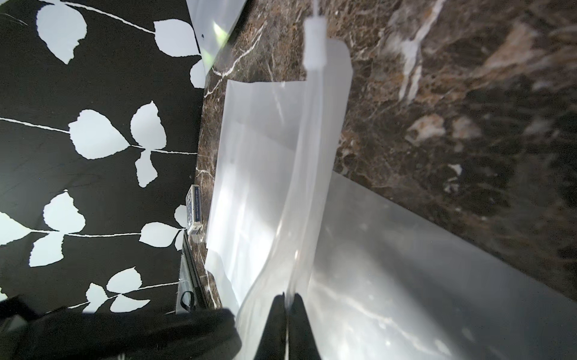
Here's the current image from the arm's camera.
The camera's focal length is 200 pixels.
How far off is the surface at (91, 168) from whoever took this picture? Approx. 0.440 m
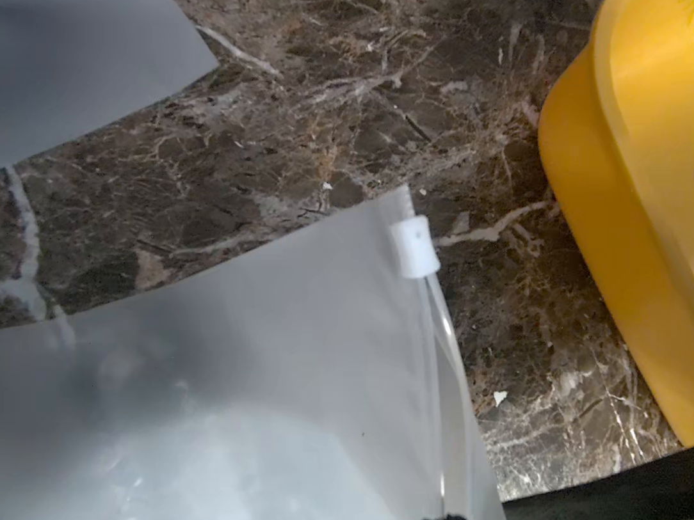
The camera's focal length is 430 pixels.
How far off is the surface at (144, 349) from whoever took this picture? Approx. 0.186 m
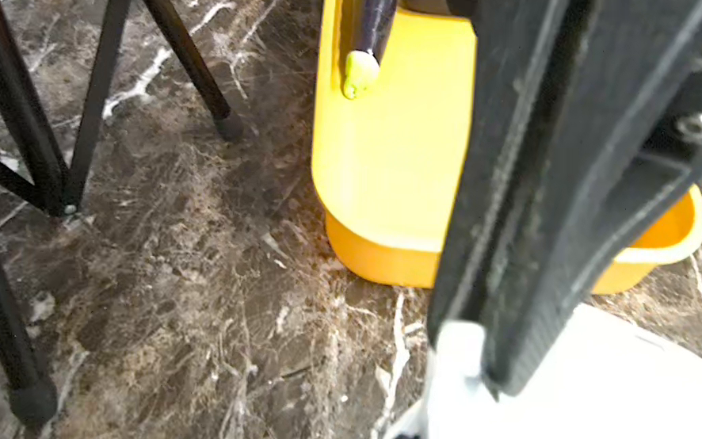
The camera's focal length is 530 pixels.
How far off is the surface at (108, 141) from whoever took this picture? Approx. 0.404 m
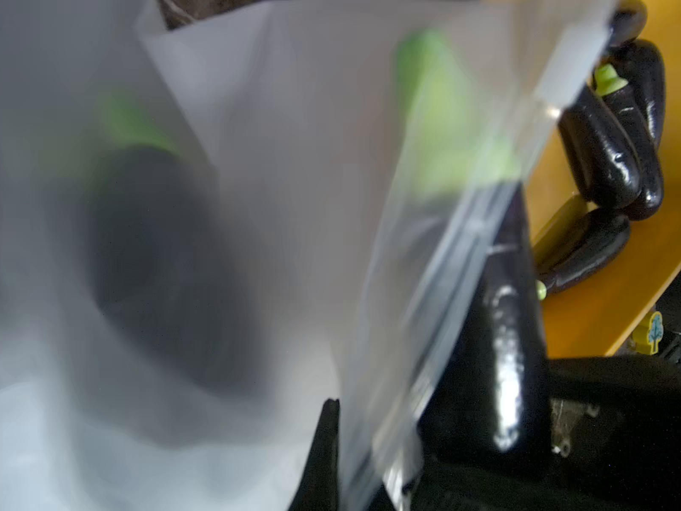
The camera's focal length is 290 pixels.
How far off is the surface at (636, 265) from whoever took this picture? Approx. 0.286 m
